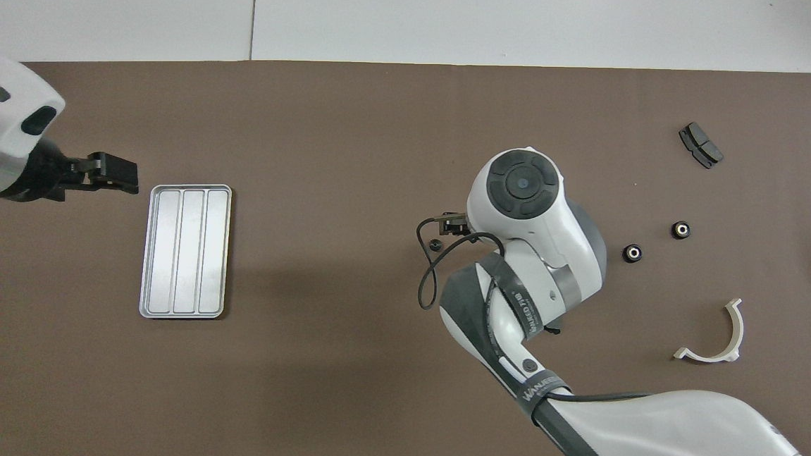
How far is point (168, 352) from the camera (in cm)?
84.9
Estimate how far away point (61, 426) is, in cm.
82.4
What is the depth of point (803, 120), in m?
0.924
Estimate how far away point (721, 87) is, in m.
0.929
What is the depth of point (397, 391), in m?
0.849
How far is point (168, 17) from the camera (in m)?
0.944
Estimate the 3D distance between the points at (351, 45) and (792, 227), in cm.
89.5
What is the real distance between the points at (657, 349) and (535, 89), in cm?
53.3
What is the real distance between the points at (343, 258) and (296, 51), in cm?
41.5
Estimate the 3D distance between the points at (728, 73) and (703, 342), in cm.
51.9
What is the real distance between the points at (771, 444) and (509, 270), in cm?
25.0
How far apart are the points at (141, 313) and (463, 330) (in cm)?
66.7
